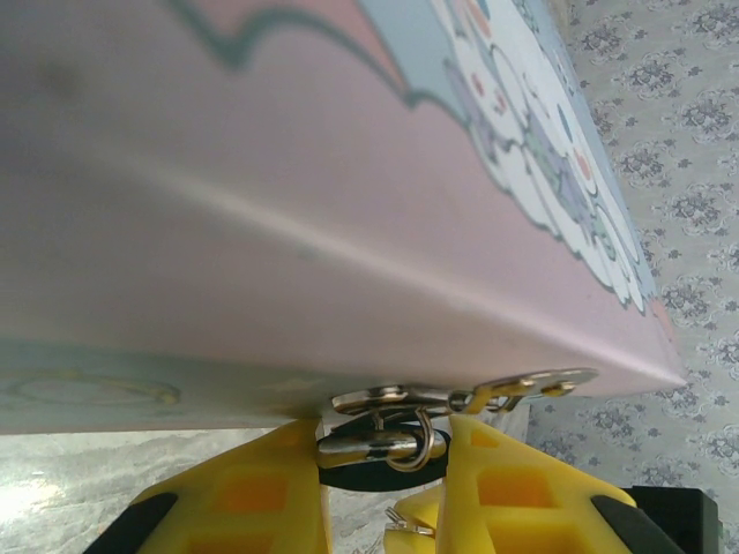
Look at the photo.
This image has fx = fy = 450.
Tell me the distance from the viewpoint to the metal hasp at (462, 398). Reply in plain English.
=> Roughly 0.083 m from the viewpoint.
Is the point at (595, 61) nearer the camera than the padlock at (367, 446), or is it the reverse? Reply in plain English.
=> That's the padlock at (367, 446).
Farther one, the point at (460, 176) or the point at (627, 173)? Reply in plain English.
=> the point at (627, 173)
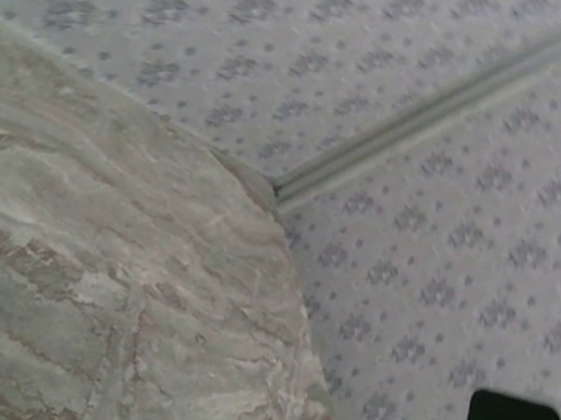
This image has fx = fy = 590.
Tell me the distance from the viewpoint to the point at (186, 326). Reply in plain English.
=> Roughly 0.571 m from the viewpoint.
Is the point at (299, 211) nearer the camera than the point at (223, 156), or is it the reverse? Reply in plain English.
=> That's the point at (223, 156).
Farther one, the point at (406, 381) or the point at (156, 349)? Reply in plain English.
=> the point at (406, 381)
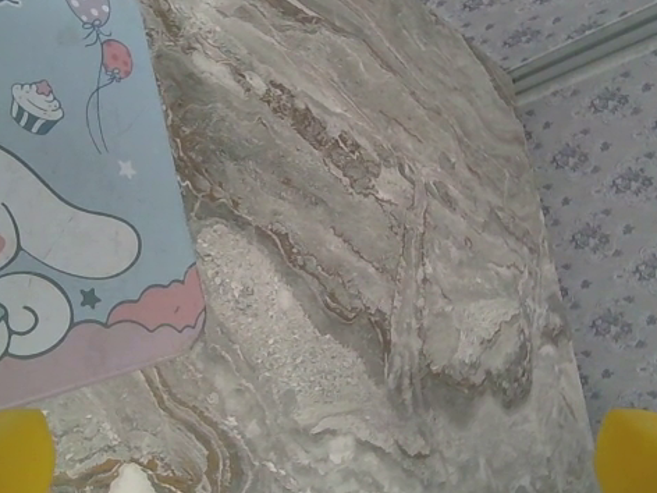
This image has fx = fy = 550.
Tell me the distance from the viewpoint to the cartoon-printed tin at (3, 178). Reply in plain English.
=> Roughly 0.136 m from the viewpoint.
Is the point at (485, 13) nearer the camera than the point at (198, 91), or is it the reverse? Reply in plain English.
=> That's the point at (198, 91).
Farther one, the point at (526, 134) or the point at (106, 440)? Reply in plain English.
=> the point at (526, 134)
